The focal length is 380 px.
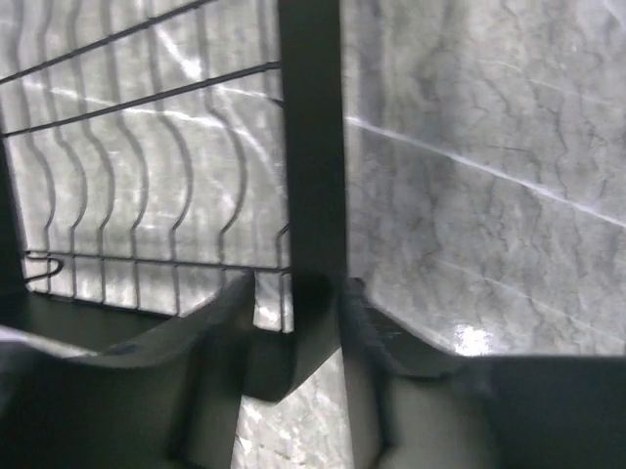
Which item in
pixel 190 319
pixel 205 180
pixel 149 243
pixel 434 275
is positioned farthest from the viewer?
pixel 149 243

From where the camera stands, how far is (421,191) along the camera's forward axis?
0.166m

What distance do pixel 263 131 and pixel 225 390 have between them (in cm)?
14.2

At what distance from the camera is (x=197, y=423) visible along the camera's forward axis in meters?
0.070

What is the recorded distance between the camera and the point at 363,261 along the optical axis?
0.185m

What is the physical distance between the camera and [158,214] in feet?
0.808

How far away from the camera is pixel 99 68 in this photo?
0.818 ft

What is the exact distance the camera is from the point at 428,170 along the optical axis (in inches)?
6.40

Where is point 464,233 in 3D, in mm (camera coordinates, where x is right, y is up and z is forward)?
(64, 2, 160)

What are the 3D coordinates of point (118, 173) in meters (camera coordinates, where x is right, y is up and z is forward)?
(-0.132, 0.043, 0.260)

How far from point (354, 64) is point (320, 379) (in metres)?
0.161

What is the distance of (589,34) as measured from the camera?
0.424ft

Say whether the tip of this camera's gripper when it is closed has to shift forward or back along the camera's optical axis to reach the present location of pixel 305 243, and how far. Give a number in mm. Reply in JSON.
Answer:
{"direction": "back", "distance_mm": 21}

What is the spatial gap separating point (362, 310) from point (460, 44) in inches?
4.50

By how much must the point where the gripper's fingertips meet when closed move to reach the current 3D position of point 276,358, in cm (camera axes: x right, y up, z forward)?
(-0.9, -3.3, 1.1)

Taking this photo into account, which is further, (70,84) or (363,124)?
(70,84)

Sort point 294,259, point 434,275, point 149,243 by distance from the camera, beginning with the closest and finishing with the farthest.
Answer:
point 294,259, point 434,275, point 149,243

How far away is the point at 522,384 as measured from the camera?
0.032 metres

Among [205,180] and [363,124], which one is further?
[205,180]

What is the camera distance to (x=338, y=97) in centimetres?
15.4

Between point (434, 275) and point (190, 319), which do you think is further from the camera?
point (434, 275)

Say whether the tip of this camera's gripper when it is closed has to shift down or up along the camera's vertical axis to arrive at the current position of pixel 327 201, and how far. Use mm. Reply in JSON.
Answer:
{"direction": "up", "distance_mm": 31}

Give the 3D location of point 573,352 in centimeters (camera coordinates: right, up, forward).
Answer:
(10.2, -4.5, 14.7)

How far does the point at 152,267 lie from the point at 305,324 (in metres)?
0.166

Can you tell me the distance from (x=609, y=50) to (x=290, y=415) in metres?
0.225

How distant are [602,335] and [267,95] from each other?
0.586 ft

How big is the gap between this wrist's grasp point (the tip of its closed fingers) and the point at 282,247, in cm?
5.8
